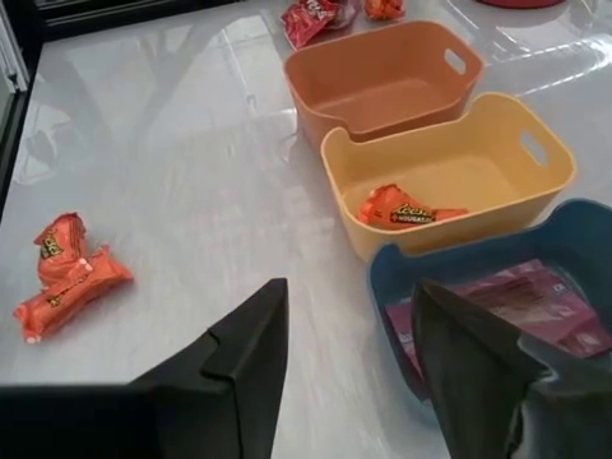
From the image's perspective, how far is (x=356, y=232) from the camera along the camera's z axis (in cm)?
25.8

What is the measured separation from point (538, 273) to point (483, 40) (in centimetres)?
31.3

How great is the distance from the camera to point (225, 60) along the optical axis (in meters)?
0.481

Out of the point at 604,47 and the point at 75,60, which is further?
the point at 75,60

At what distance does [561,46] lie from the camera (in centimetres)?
43.9

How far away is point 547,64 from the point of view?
42.2 cm

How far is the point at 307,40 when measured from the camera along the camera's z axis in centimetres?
47.1

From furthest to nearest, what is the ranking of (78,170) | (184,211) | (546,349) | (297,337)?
(78,170) > (184,211) > (297,337) > (546,349)

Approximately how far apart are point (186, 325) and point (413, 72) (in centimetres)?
31.3

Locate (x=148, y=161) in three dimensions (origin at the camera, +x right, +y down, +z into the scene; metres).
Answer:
(-0.146, -0.063, 0.388)

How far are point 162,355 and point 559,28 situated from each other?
0.528 m

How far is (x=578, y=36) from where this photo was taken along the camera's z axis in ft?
1.469

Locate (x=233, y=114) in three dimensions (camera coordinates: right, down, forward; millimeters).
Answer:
(-72, -116, 418)

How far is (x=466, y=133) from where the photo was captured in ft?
1.077

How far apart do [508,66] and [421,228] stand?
0.291 metres

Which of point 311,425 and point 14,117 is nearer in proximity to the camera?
point 311,425

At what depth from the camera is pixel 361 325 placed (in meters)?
0.270
